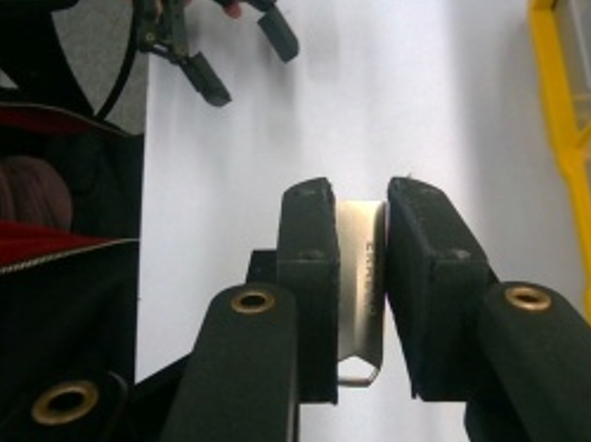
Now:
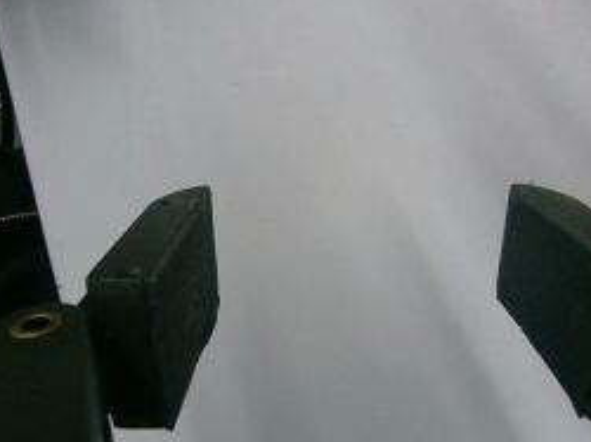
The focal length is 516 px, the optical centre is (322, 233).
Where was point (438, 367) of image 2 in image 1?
[311, 434]
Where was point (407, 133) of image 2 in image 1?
hidden
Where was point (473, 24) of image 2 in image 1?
hidden
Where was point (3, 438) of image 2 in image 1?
on the gripper
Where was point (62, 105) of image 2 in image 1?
[174, 184]
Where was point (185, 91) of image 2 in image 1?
[249, 219]
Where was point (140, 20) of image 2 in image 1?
[239, 154]
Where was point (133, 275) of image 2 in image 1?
on the gripper
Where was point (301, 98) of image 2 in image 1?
hidden
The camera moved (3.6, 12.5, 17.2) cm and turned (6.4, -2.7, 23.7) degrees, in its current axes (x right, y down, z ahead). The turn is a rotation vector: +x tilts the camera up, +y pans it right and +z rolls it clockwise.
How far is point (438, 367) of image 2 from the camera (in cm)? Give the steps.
Match in image 1: (311, 434)
Lens distortion: small
Corrected for the turn = (311, 434) rotated by (-6.4, 2.7, -23.7) degrees = (433, 484)
Parallax in y = 484 − 367 = 117 px
Pixels from centre = 484 − 233 = 251 px
Depth = (focal length × move down − pixels from centre × move ahead) / parallax = (516 × 12.5 − 251 × 17.2) / 117 = (6450 − 4317.2) / 117 = 2132.8 / 117 = 18.2 cm
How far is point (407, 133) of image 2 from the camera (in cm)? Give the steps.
Match in image 1: hidden, so can't triangulate
Estimated depth ≈ 20.5 cm
